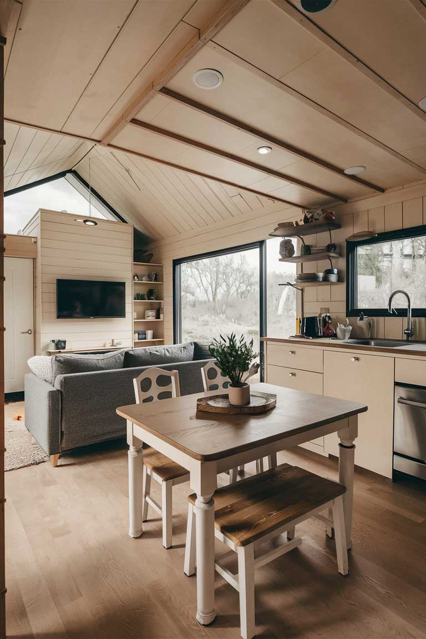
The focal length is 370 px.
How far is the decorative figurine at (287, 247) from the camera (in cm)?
387.5
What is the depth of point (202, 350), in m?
3.93
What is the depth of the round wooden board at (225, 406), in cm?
180.2
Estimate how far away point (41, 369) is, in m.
3.28
